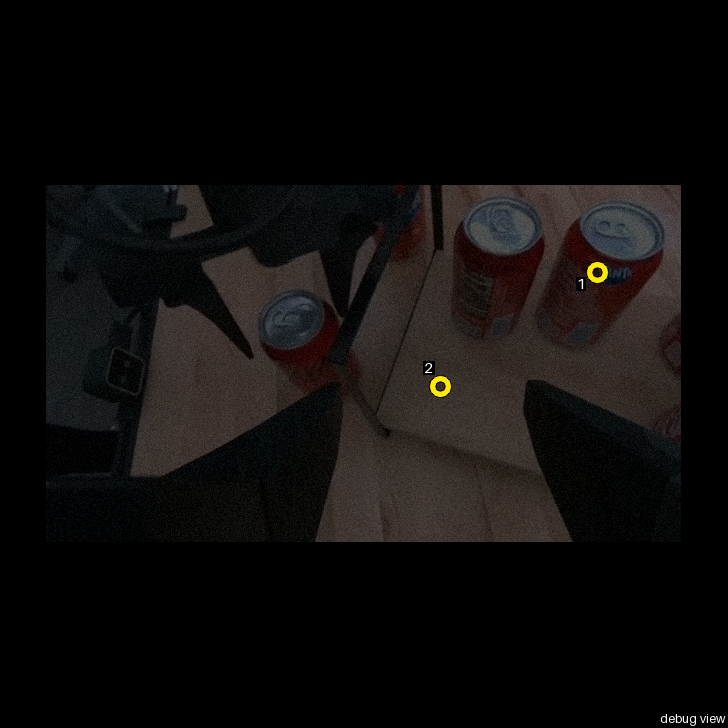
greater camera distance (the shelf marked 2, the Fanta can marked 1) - the shelf
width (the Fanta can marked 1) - 6.5 cm
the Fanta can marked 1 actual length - 13.1 cm
